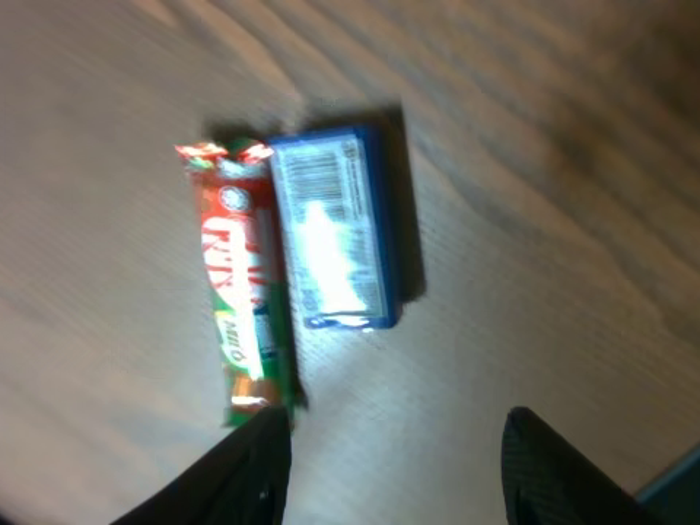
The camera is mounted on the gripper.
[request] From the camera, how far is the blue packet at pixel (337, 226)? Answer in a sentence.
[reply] Its depth is about 0.176 meters.
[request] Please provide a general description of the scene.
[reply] Two small packaged items lie side by side on a wooden surface with visible grain. One is a slim wrapped bar and the other is a rectangular pack bearing a barcode. The dark tips of a gripper are visible at the bottom of the view.
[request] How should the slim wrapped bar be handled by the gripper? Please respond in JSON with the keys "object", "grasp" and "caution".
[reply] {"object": "slim wrapped bar", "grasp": "close the fingers across its narrow width near the middle", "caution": "use light force to avoid crushing it, and avoid disturbing the adjacent pack"}
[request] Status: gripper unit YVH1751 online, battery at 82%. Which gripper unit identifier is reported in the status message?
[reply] YVH1751
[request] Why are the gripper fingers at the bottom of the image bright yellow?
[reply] They are not yellow; they are black.
